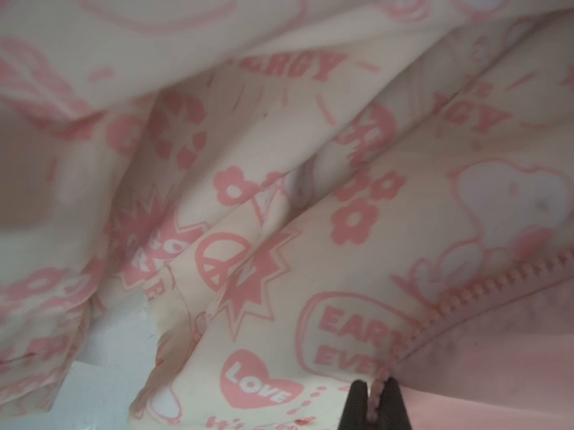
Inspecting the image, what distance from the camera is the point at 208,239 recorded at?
0.450 ft

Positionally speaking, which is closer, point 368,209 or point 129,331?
point 368,209

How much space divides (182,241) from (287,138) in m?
0.07

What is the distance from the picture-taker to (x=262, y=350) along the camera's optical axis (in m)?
0.11

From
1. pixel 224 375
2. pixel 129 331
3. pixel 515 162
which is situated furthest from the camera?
pixel 129 331

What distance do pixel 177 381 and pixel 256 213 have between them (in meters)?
0.08

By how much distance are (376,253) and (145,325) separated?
15.1 centimetres

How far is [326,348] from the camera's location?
102 mm

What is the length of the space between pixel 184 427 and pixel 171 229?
0.291 feet

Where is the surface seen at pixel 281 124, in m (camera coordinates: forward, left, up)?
(0.098, 0.001, 0.027)

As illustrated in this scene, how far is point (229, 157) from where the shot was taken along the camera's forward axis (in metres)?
0.11

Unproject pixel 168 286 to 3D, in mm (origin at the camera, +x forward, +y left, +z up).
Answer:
(162, 56, -34)

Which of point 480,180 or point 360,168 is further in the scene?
point 360,168

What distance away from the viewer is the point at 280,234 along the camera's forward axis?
0.11m

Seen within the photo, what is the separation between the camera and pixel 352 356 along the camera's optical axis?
0.10 m

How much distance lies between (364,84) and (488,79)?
0.131 ft

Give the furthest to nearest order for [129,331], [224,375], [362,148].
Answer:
[129,331], [224,375], [362,148]

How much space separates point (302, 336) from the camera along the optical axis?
0.10m

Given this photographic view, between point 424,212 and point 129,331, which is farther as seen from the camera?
point 129,331

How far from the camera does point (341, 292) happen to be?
0.322ft

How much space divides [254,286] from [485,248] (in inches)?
3.23

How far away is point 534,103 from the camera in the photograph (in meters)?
0.08

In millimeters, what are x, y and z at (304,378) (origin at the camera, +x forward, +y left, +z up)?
(109, -7, -57)
